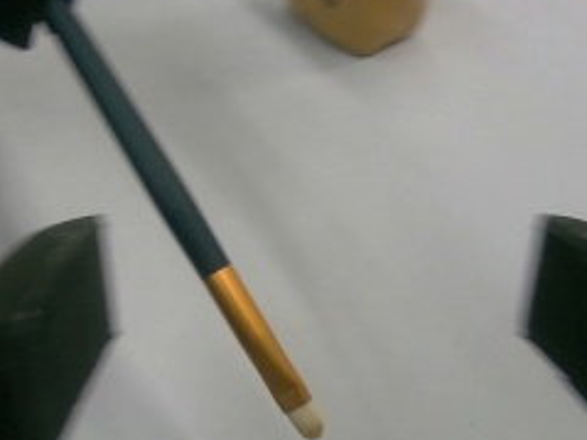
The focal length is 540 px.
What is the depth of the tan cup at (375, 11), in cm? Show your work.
True size ≈ 7.4 cm
Edge pixels: (295, 11), (423, 11)
Size in the image = 423 − 295 = 128 px
Depth = focal length × true size / size in the image = 540 × 7.4 / 128 = 31.2 cm
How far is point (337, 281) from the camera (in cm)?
22.0
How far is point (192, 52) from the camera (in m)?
0.307
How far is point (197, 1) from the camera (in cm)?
33.9
